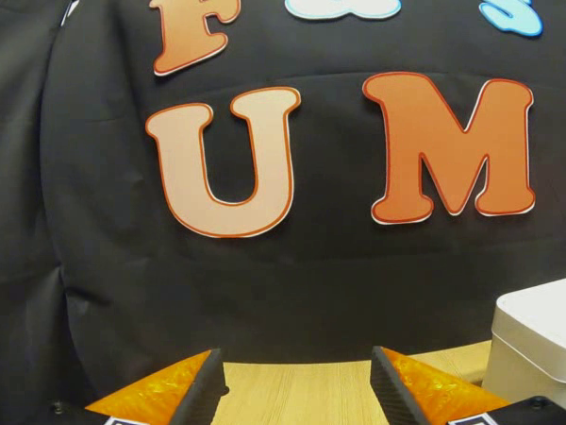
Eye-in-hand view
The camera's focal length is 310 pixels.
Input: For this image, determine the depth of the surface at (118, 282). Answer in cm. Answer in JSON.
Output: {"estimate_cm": 55.8}
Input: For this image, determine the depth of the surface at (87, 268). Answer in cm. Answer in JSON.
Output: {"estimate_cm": 52.9}
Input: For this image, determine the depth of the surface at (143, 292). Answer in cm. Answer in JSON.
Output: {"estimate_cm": 57.6}
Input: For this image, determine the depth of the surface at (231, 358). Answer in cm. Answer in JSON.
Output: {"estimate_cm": 58.6}
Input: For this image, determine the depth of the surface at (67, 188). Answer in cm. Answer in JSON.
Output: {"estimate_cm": 51.6}
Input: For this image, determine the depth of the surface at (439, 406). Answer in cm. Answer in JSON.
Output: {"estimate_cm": 7.4}
